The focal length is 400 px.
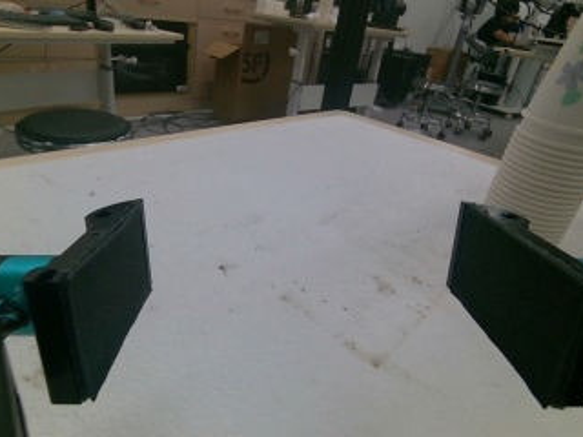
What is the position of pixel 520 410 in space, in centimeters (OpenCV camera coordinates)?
(11.7, 9.9, 21.1)

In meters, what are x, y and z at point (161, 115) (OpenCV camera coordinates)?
(-0.884, -0.698, 2.609)

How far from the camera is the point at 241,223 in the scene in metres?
0.336

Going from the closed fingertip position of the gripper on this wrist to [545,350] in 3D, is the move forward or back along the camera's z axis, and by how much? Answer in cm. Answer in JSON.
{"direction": "back", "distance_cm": 3.6}

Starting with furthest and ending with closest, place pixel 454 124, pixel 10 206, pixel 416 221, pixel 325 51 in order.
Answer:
pixel 454 124, pixel 325 51, pixel 416 221, pixel 10 206

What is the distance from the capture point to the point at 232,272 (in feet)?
0.898

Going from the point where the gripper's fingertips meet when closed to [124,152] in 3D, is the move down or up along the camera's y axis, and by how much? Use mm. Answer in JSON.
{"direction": "up", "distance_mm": 82}

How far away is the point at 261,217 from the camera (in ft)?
1.151

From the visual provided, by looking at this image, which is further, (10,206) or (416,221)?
(416,221)

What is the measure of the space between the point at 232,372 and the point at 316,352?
0.161 ft

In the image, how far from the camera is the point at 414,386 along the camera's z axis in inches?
8.33

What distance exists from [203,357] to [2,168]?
11.76 inches

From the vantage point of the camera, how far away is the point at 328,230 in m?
0.350

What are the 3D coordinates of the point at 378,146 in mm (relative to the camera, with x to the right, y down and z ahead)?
(132, -111, 616)

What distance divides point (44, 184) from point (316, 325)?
0.274 metres

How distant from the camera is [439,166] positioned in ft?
1.853

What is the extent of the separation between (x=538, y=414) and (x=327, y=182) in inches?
11.23

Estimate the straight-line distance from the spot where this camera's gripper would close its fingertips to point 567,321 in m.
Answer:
0.062

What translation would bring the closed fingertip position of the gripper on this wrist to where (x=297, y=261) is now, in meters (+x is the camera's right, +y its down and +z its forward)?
(0.002, 0.026, 0.185)

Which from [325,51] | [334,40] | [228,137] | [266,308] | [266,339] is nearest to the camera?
[266,339]

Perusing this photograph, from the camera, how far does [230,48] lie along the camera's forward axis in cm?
242.2

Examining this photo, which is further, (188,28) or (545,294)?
(188,28)

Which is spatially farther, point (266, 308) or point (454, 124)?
point (454, 124)

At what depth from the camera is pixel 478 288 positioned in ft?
0.317

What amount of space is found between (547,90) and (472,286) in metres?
0.304

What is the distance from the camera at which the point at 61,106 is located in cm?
176.6

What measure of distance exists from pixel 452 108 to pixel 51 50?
10.600 feet
